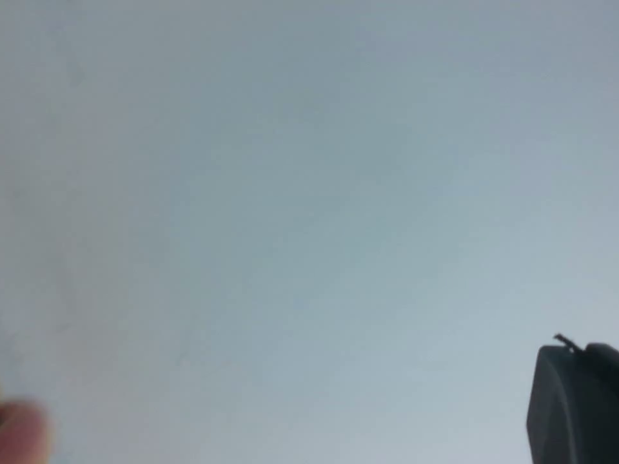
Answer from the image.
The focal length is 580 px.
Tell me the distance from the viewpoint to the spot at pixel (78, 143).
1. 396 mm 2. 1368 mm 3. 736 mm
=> 3
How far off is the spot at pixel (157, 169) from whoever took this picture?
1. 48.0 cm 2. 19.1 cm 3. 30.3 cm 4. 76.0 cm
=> 4
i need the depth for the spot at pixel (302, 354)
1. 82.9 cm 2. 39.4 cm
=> 1
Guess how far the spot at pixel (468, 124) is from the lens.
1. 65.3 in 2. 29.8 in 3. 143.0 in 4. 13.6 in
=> 2
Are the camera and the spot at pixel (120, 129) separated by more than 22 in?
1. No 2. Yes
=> 2
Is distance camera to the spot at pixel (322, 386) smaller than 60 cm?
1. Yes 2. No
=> 2
